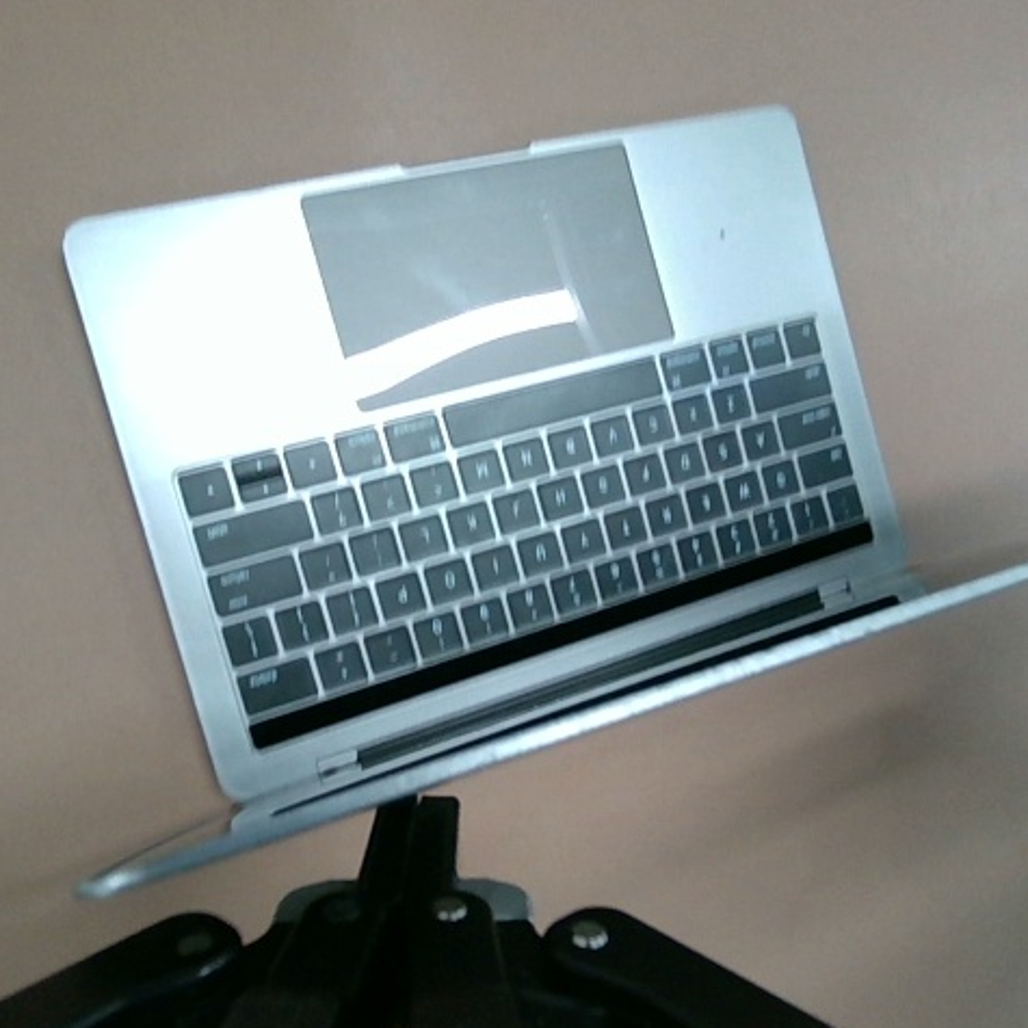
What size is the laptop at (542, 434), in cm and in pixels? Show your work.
Physical size ≈ 30.4 cm
Edge pixels: (149, 537), (852, 354)
Apparent size = sqrt((852 - 149)^2 + (537 - 354)^2) = 726 px
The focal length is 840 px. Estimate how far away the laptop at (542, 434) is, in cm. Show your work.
Depth = focal length * physical size / apparent size = 840 * 30.4 / 726 = 35.2 cm
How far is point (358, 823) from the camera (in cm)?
31.7
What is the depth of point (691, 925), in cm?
35.1
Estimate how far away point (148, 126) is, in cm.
30.3
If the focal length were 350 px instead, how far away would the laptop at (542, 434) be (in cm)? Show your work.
Depth = focal length * physical size / apparent size = 350 * 30.4 / 726 = 14.7 cm
